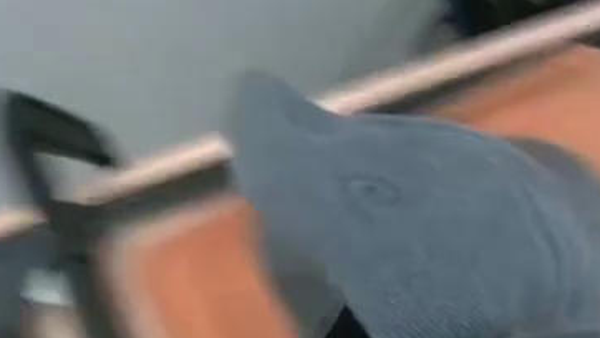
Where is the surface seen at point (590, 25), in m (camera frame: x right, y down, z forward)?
(0.166, -0.082, 0.305)

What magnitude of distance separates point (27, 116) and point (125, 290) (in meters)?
0.107

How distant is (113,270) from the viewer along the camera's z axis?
0.279m

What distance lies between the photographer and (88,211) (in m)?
0.299

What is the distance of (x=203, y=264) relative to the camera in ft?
0.994

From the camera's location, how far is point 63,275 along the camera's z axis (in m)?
0.276

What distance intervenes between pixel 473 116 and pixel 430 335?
0.251 metres

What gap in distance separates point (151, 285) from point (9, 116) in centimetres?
11.3

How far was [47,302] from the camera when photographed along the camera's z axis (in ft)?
0.946

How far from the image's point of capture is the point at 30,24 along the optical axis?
950 millimetres

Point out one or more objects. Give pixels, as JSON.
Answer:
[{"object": "hat", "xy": [440, 251]}]

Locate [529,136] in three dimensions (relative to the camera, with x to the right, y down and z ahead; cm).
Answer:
(13.6, -1.9, 31.4)

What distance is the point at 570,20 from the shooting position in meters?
0.306

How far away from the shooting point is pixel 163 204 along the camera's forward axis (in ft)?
0.996
